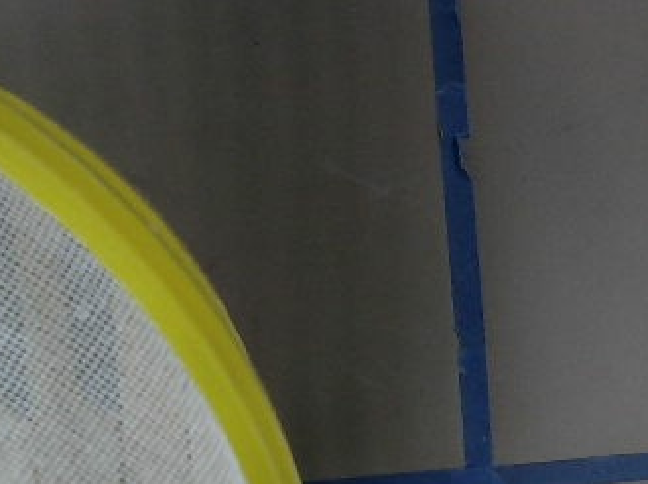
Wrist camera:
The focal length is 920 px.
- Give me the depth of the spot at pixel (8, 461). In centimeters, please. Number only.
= 17.3
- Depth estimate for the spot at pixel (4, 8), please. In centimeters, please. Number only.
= 30.1
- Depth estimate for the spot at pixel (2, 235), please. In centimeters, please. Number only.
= 16.6
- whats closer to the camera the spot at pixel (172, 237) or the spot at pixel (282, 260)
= spot at pixel (172, 237)
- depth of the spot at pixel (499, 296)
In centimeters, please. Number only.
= 31.8
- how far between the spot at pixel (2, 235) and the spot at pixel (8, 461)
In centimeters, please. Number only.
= 4.5
